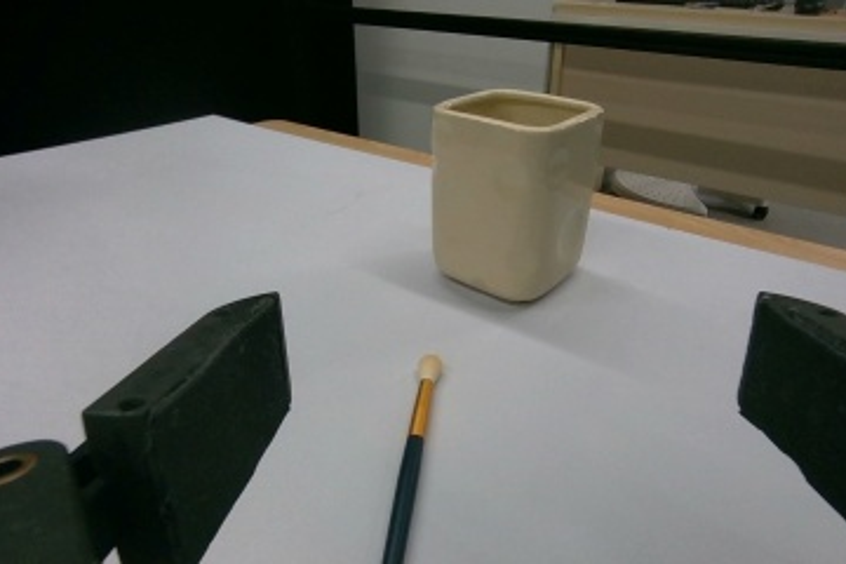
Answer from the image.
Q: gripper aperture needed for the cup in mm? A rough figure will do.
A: Approximately 94 millimetres.
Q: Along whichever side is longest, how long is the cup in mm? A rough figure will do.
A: Approximately 134 millimetres.
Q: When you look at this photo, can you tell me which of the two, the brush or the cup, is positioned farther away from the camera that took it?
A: The cup.
